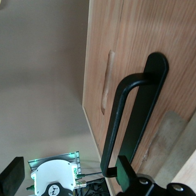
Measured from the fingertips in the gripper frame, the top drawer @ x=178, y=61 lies 8.7 centimetres right, 8.8 centimetres up and 2.8 centimetres back.
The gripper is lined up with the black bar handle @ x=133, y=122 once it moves 7.4 centimetres right and 2.1 centimetres up.
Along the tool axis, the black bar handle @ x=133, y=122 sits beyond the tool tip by 2.9 centimetres.
